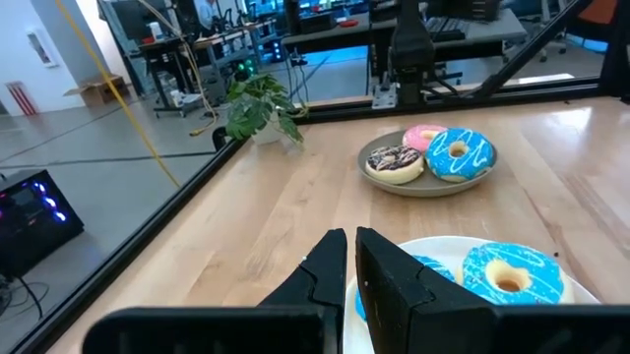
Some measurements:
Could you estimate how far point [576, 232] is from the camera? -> Around 0.32 m.
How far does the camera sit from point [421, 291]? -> 0.06 m, roughly.
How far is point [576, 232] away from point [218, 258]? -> Looks like 0.40 m.
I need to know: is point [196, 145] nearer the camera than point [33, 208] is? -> No.
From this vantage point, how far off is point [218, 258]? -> The depth is 0.39 m.
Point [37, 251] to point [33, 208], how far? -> 0.27 m or so.
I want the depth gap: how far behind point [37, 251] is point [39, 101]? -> 3.19 m, approximately.
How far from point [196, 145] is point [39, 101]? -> Best guess: 3.98 m.
